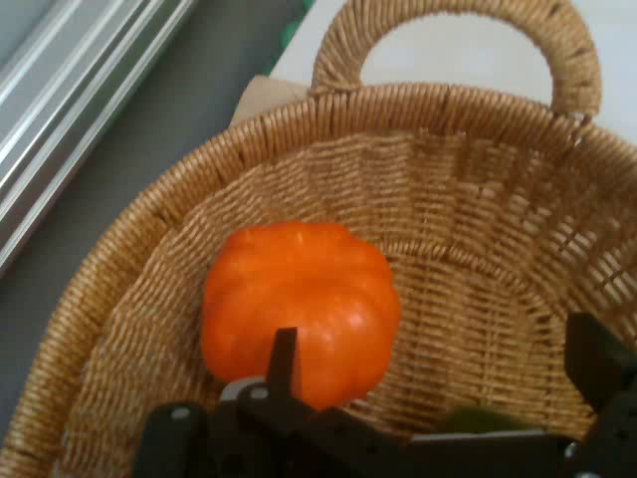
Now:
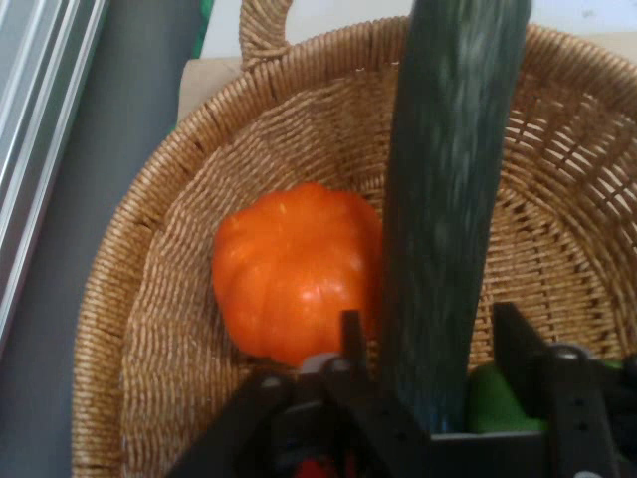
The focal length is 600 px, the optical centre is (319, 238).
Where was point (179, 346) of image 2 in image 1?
[155, 353]
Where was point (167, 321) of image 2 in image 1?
[152, 324]
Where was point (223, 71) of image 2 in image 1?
[286, 93]
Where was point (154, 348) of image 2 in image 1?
[129, 347]
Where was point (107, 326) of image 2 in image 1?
[90, 309]
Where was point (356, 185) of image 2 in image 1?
[384, 244]
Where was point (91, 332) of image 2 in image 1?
[71, 310]
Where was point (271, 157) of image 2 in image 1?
[307, 191]
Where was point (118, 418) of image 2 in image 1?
[68, 409]
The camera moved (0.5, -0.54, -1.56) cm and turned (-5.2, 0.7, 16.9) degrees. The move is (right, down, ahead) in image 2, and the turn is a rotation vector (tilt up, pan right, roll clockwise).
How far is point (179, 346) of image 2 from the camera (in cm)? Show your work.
Same point in image 1: (155, 353)
Lens distortion: small
Corrected for the turn = (155, 353) rotated by (5.2, -0.7, -16.9) degrees = (182, 341)
Parallax in y = 341 − 346 = -5 px, too small to triangulate
Depth ≈ 28.1 cm
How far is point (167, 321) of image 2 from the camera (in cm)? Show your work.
Same point in image 1: (152, 324)
Lens distortion: small
Corrected for the turn = (152, 324) rotated by (5.2, -0.7, -16.9) degrees = (170, 315)
Parallax in y = 315 − 321 = -6 px, too small to triangulate
Depth ≈ 28.0 cm
